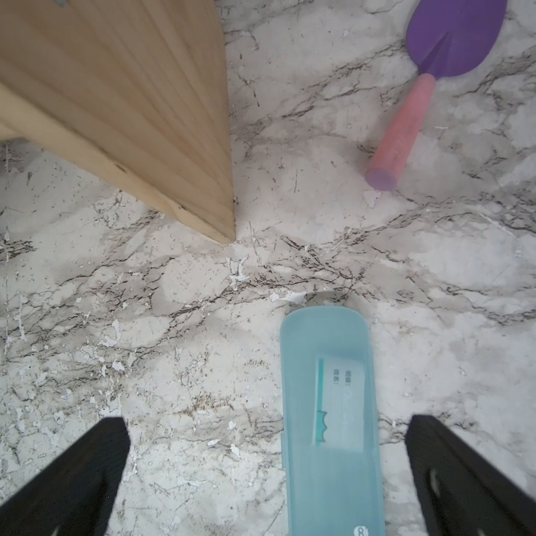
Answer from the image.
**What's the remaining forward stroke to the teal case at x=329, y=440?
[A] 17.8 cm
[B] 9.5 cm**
B

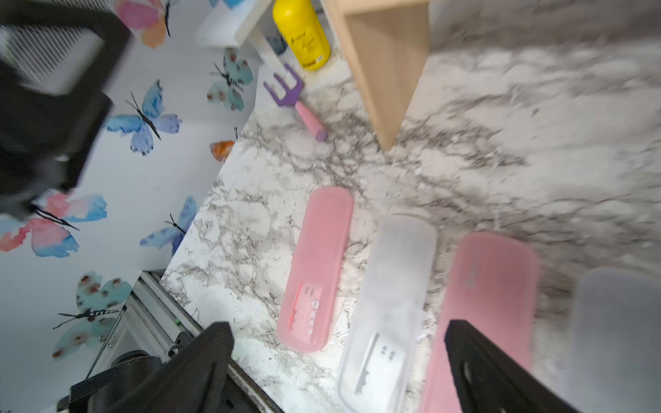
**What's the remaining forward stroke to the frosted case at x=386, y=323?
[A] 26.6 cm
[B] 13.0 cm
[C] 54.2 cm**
B

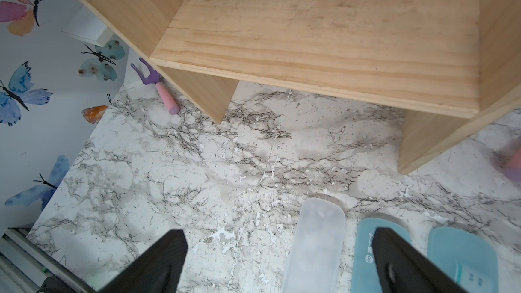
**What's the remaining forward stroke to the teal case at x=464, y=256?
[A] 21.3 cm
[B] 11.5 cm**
B

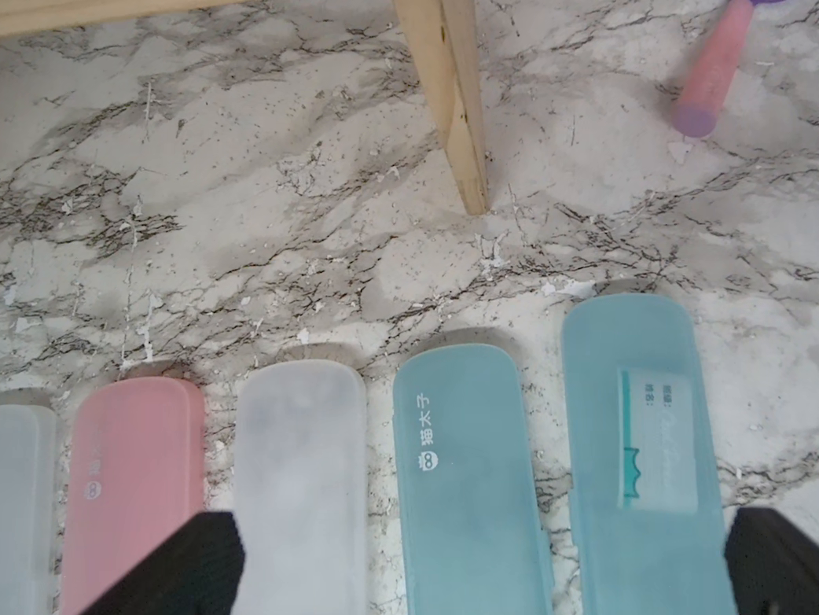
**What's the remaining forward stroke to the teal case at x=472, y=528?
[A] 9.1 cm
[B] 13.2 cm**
B

